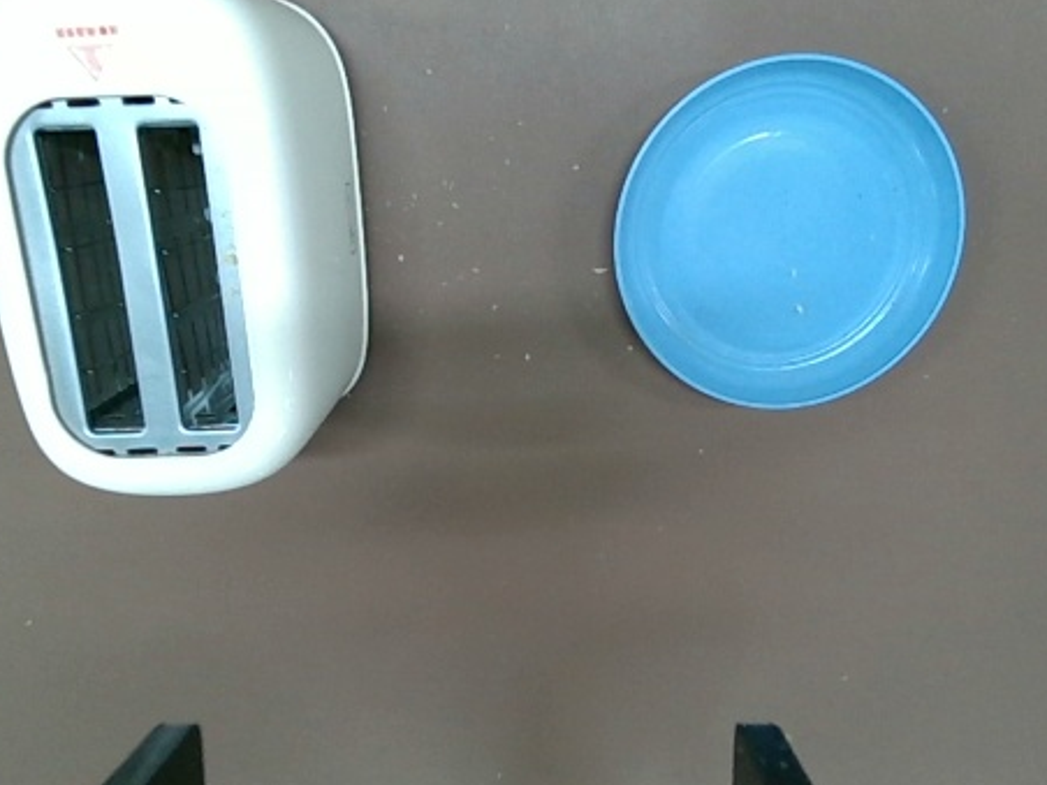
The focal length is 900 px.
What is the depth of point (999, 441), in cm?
56.7
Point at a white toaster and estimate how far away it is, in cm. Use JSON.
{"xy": [163, 230], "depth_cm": 37.9}
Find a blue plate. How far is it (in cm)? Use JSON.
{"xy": [791, 230], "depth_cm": 52.3}
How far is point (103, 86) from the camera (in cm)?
34.8
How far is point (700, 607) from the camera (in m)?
0.603
